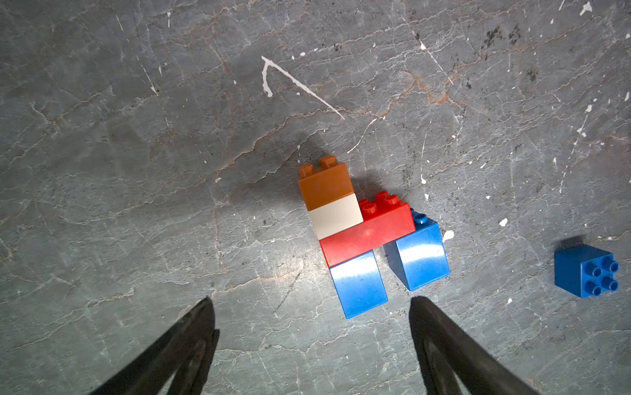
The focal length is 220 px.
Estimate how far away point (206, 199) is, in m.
0.160
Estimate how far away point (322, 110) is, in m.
0.160
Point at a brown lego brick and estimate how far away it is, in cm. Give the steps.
Location: (325, 184)
Edges: (300, 190), (347, 172)
Size in pixels = sqrt((347 - 300)^2 + (190 - 172)^2) = 50 px
Real size ≈ 3.1 cm
Depth = focal length * real size / size in pixels = 220 * 3.1 / 50 = 13.6 cm
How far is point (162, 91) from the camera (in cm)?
14.7
